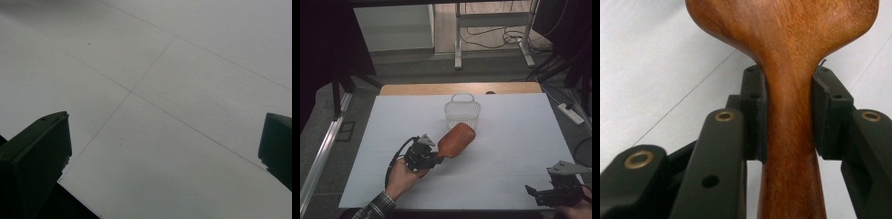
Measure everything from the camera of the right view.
nearer item, the point at (835, 15) vs the point at (888, 79)	the point at (835, 15)
straight-line distance the point at (835, 15) to the point at (756, 198)	12.3 cm
nearer item, the point at (756, 198) vs the narrow wooden handle seen at (790, 130)	the narrow wooden handle seen at (790, 130)
